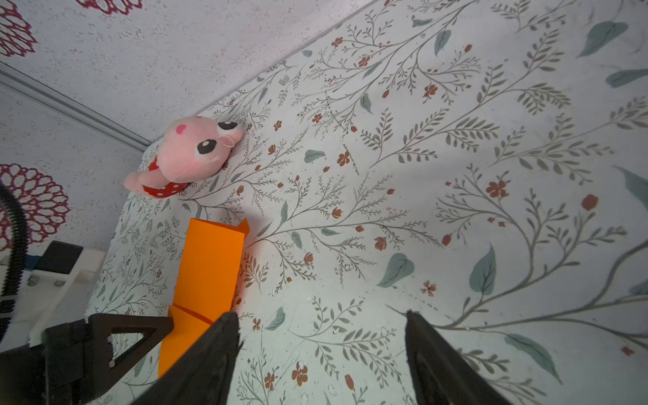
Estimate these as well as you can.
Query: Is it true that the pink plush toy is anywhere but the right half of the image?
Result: yes
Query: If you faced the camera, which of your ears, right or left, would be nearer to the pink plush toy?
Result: right
